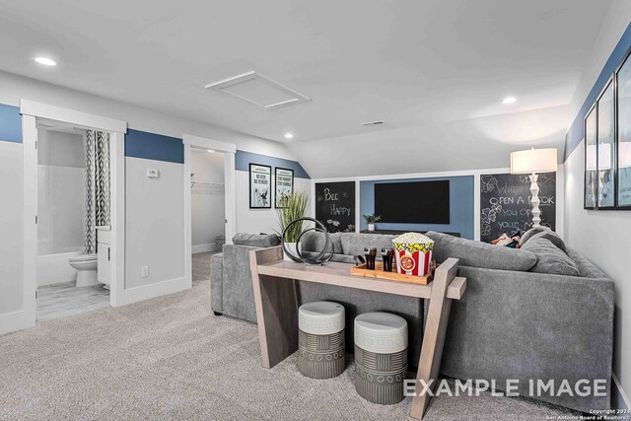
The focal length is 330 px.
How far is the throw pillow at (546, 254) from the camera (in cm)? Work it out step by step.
Opposite edges: (530, 238), (579, 275)
True span ≈ 33.6 cm
Span in pixels = sqrt((579 - 530)^2 + (275 - 238)^2) = 61 px
Distance = focal length * true span / span in pixels = 330 * 33.6 / 61 = 181.8 cm
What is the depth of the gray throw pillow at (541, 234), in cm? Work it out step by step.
Opposite edges: (520, 241), (566, 247)
True span ≈ 36.0 cm
Span in pixels = sqrt((566 - 520)^2 + (247 - 241)^2) = 46 px
Distance = focal length * true span / span in pixels = 330 * 36.0 / 46 = 258.3 cm
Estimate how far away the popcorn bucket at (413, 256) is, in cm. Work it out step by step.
Opposite edges: (413, 232), (413, 275)
True span ≈ 22.7 cm
Span in pixels = 275 - 232 = 43 px
Distance = focal length * true span / span in pixels = 330 * 22.7 / 43 = 174.2 cm
